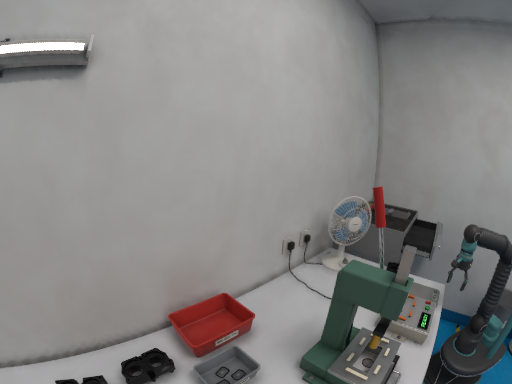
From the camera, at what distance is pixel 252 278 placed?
97.1 centimetres

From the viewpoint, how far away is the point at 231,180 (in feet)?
2.618

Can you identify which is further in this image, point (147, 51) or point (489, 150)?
point (489, 150)

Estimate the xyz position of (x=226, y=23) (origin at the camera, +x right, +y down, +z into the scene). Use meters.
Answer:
(-0.102, -0.585, 0.646)

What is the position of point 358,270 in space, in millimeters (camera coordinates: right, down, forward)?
(248, 190, 497)

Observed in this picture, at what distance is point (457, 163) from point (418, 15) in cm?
133.1

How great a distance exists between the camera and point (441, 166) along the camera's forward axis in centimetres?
144.6

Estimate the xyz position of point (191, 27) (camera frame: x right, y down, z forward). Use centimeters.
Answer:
(-20.1, -51.2, 56.9)

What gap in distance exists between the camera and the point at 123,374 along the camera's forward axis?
1.311 ft

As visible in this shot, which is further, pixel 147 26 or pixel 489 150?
pixel 489 150

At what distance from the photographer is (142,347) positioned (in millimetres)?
561

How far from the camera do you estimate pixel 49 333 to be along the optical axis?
394 mm

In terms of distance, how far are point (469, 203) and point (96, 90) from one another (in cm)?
230.1

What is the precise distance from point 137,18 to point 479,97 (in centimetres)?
220.9

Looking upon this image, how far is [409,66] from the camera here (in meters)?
1.489

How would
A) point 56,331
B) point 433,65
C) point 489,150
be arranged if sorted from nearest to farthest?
point 56,331
point 489,150
point 433,65

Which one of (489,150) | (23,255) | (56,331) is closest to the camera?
(23,255)

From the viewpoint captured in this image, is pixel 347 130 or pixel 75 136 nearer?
pixel 75 136

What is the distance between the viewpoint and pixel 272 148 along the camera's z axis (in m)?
0.912

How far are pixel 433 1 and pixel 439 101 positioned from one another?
33.75 inches

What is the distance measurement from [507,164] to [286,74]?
183.4 cm

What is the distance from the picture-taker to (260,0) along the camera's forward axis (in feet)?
2.343

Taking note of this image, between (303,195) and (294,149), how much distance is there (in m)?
0.245
